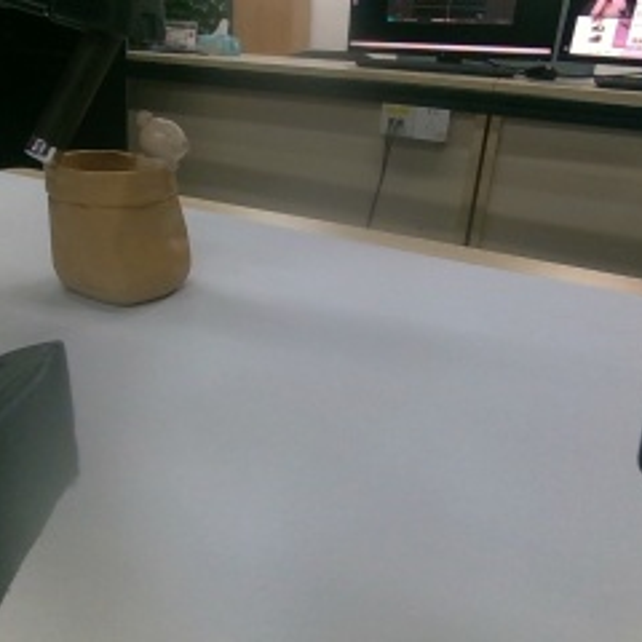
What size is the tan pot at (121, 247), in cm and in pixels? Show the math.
Actual size ≈ 7.5 cm
Edge pixels: (53, 231), (183, 220)
Apparent size = √((183 − 53)² + (231 − 220)²) = 130 px
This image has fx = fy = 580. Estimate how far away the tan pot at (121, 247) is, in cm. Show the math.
Distance = focal length × actual size / apparent size = 580 × 7.5 / 130 = 33.5 cm
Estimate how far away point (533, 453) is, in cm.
23.8
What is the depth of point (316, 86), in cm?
149.5
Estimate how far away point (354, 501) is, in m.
0.209
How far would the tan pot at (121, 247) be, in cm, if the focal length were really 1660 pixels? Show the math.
Distance = focal length × actual size / apparent size = 1660 × 7.5 / 130 = 95.8 cm
